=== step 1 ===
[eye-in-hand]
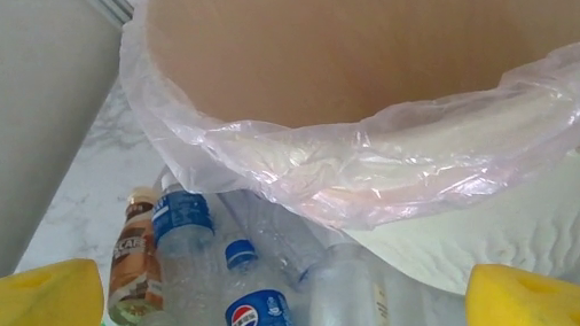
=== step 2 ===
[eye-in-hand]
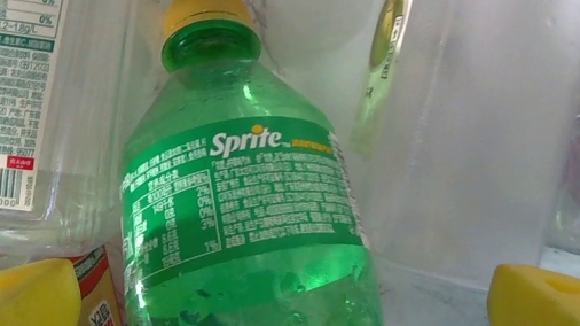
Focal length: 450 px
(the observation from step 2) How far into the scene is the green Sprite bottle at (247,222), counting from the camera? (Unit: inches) around 3in
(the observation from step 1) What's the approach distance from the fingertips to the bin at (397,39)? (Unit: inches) around 13in
